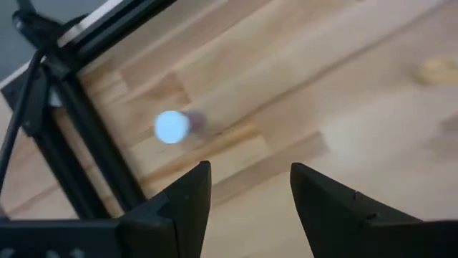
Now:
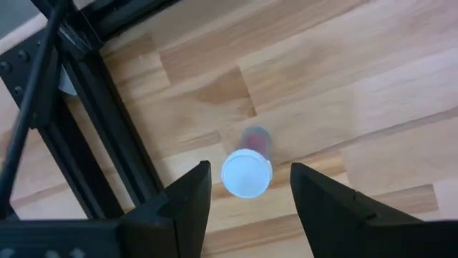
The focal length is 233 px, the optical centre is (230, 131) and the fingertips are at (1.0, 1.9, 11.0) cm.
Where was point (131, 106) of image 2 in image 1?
[102, 111]
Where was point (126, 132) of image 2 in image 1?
[99, 131]
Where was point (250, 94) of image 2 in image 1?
[185, 88]
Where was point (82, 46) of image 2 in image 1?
[63, 68]
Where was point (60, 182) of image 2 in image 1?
[49, 185]
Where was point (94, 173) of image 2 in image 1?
[78, 170]
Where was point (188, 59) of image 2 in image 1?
[140, 70]
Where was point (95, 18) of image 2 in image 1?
[73, 51]
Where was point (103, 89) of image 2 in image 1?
[81, 101]
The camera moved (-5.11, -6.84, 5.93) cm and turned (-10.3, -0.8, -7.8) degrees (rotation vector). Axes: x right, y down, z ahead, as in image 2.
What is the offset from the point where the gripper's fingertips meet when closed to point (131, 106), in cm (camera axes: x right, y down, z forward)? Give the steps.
Match in image 1: (102, 111)
Lens distortion: small
With the camera's turn undone = (102, 111) rotated by (10.3, 0.8, 7.8) degrees = (108, 50)
Parallax in y = 50 - 106 = -56 px
Pixels from centre = 50 - 131 = -81 px
Depth = (focal length * move down - pixels from centre * move ahead) / parallax = (233 * (-6.84) - (-81) * 5.93) / (-56) = (-1593.72 - (-480.33)) / (-56) = -1113.39 / (-56) = 19.9 cm
Right of the camera = (x - centre x) * depth / focal length = (131 - 230) * 19.9 / 233 = -8.5 cm
Down from the camera = (y - centre y) * depth / focal length = (106 - 131) * 19.9 / 233 = -2.1 cm
From the fingertips = (right, down, depth) - fingertips = (-8.5, -2.1, 19.9) - (1.0, 1.9, 11.0) = (-9.5, -4.0, 8.9) cm
Between the fingers? no
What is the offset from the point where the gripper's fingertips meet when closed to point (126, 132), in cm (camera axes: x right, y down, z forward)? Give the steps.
Match in image 1: (99, 131)
Lens distortion: small
With the camera's turn undone = (99, 131) rotated by (10.3, 0.8, 7.8) degrees = (104, 71)
Parallax in y = 71 - 132 = -61 px
Pixels from centre = 71 - 131 = -60 px
Depth = (focal length * move down - pixels from centre * move ahead) / parallax = (233 * (-6.84) - (-60) * 5.93) / (-61) = (-1593.72 - (-355.8)) / (-61) = -1237.92 / (-61) = 20.3 cm
Right of the camera = (x - centre x) * depth / focal length = (126 - 230) * 20.3 / 233 = -9.1 cm
Down from the camera = (y - centre y) * depth / focal length = (132 - 131) * 20.3 / 233 = 0.1 cm
From the fingertips = (right, down, depth) - fingertips = (-9.1, 0.1, 20.3) - (1.0, 1.9, 11.0) = (-10.1, -1.8, 9.3) cm
Between the fingers? no
